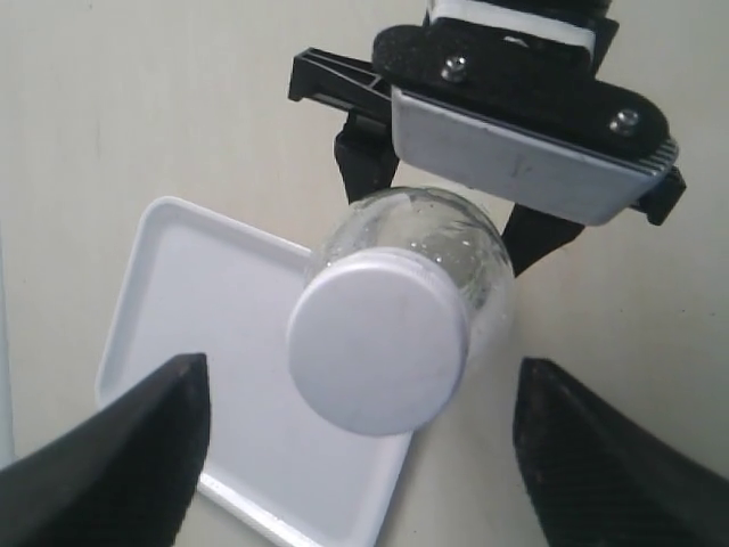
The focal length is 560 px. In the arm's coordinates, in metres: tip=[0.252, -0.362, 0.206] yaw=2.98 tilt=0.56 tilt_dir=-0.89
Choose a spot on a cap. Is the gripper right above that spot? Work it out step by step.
Cap: pixel (378, 340)
Where the gripper would land: (373, 395)
Offset right in the picture ≈ 0.001 m
Offset up in the picture ≈ 0.012 m
Picture right, in the arm's axes = (cos(yaw), sin(yaw)) = (cos(2.98), sin(2.98)) = (-0.987, 0.161)
Picture up, in the arm's axes = (-sin(yaw), cos(yaw)) = (-0.161, -0.987)
Move = offset right × picture right + offset up × picture up = 0.001 × (-0.987, 0.161) + 0.012 × (-0.161, -0.987) = (-0.003, -0.012) m
Target = tip + move = (0.252, -0.362) + (-0.003, -0.012) = (0.249, -0.374) m
Distance to move = √((-0.003)² + (-0.012)²) = 0.012 m
Lined up (within 0.02 m)? 0.012 < 0.02, so yes
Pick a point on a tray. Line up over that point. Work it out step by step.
Tray: pixel (195, 320)
Where the gripper would land: (373, 395)
Offset right in the picture ≈ -0.245 m
Offset up in the picture ≈ -0.023 m (measured parallel to the ground, though from here the point appears above the landing spot)
Picture right, in the arm's axes = (cos(yaw), sin(yaw)) = (cos(2.98), sin(2.98)) = (-0.987, 0.161)
Picture up, in the arm's axes = (-sin(yaw), cos(yaw)) = (-0.161, -0.987)
Move = offset right × picture right + offset up × picture up = -0.245 × (-0.987, 0.161) + (-0.023) × (-0.161, -0.987) = (0.246, -0.017) m
Target = tip + move = (0.252, -0.362) + (0.246, -0.017) = (0.498, -0.379) m
Distance to move = √(0.246² + (-0.017)²) = 0.247 m
Lined up before the move (within 0.02 m)? 0.247 ≥ 0.02, so no
